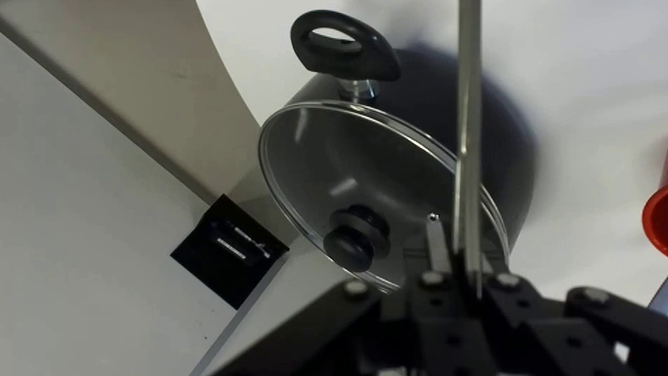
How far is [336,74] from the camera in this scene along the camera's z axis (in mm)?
361

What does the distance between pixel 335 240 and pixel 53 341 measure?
2.928 ft

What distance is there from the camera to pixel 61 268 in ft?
3.650

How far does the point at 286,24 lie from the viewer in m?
0.499

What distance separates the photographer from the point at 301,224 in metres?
0.528

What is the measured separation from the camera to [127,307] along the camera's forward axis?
3.707 ft

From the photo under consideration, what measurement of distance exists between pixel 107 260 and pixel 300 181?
834 mm

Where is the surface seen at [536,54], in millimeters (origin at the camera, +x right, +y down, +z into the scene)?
(152, -100, 383)

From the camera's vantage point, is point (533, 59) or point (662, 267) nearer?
point (533, 59)

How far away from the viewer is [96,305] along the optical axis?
3.640 feet

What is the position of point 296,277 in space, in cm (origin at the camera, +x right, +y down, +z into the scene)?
(-9.6, 22.9, 131.5)

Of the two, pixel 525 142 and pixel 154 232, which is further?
pixel 154 232

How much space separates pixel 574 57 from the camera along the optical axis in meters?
0.370

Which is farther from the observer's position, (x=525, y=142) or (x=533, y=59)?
(x=525, y=142)

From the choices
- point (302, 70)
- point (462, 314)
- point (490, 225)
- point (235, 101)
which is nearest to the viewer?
point (462, 314)

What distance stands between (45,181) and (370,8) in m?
1.011

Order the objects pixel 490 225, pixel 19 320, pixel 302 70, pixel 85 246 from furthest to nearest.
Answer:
pixel 85 246 → pixel 19 320 → pixel 302 70 → pixel 490 225

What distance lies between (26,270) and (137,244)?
0.722ft

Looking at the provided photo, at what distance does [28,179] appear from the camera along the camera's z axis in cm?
115.8

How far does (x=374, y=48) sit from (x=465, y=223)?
209 mm

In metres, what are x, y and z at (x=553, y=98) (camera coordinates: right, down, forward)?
(0.172, -0.070, 0.399)

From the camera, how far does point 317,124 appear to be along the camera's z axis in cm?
43.4

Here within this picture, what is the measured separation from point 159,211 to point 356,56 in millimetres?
1011
